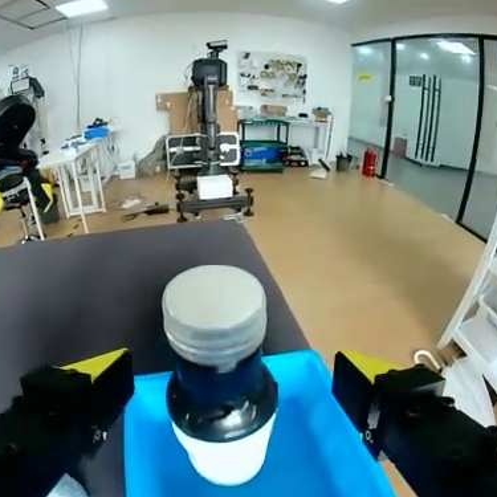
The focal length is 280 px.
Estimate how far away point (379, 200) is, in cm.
295.4
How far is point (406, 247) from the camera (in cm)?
208.4
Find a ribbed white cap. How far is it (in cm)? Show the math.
Location: (212, 304)
Edge pixels: (163, 316), (265, 316)
Size in the image = 265 - 163 = 102 px
Physical size: about 3.7 cm
Depth = focal length * physical size / size in the image = 280 * 3.7 / 102 = 10.2 cm
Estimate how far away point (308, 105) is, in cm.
394.1
